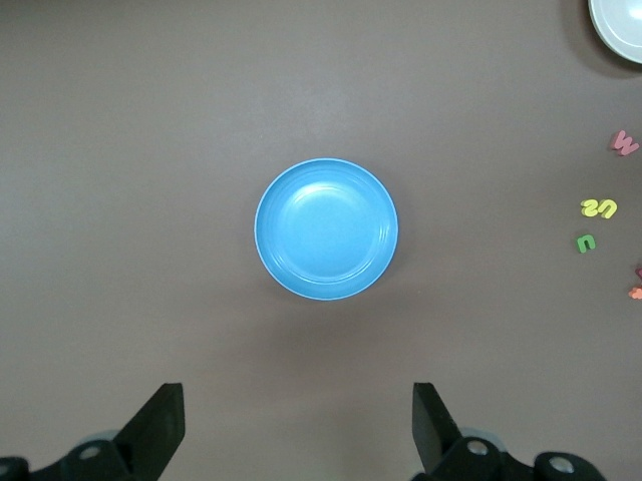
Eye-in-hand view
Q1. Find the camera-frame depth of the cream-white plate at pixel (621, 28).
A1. 512 mm from the camera.

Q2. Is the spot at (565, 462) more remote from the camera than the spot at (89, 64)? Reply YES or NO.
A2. NO

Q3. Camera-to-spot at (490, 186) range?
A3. It's 550 mm away.

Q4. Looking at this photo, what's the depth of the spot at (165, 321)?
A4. 577 mm, roughly.

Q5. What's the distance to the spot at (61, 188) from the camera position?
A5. It's about 543 mm away.

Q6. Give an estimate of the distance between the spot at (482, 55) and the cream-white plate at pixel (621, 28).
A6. Best guess: 183 mm.

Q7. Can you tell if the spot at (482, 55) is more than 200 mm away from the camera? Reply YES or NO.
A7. YES

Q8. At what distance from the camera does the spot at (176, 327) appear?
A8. That's 579 mm.

